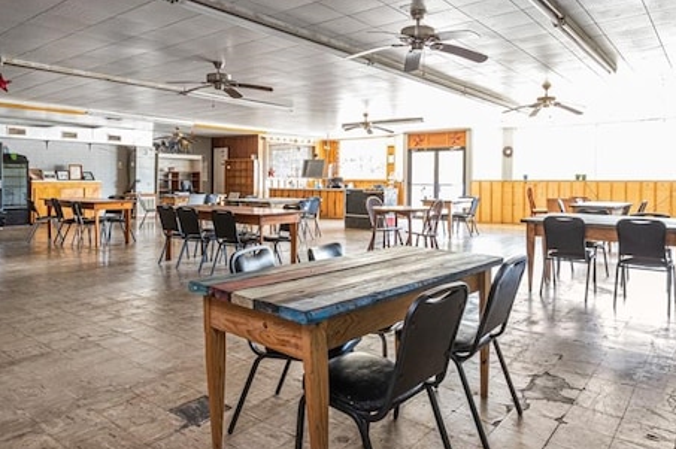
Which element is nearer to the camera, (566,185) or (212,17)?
(212,17)

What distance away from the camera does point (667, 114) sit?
38.8 ft

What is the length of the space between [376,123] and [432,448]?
11.3m

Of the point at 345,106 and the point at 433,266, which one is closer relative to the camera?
the point at 433,266

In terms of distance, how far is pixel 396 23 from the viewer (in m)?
5.87

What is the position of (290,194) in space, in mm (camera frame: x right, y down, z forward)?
(-1563, -958, 18196)

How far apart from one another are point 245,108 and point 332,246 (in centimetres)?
959

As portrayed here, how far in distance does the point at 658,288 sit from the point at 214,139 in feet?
54.1

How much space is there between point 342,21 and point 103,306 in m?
3.66

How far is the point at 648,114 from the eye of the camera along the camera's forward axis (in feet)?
38.8

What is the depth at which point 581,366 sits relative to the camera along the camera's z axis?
3.21m

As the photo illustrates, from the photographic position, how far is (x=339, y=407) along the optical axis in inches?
68.0

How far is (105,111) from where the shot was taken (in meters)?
12.5

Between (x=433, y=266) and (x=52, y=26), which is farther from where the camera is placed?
(x=52, y=26)

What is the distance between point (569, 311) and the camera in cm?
462

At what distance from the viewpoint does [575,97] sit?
32.5ft

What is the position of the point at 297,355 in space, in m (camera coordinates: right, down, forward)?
(-0.13, 0.41, 1.70)

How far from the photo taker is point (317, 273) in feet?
7.49

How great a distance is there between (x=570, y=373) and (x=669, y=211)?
11079mm

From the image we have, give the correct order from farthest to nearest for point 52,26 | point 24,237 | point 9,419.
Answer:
point 24,237, point 52,26, point 9,419

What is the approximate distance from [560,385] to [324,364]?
1.81 meters

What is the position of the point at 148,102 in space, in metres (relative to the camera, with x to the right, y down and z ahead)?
(-3.80, -2.43, 11.25)

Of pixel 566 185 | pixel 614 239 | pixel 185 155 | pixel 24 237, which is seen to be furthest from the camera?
pixel 185 155
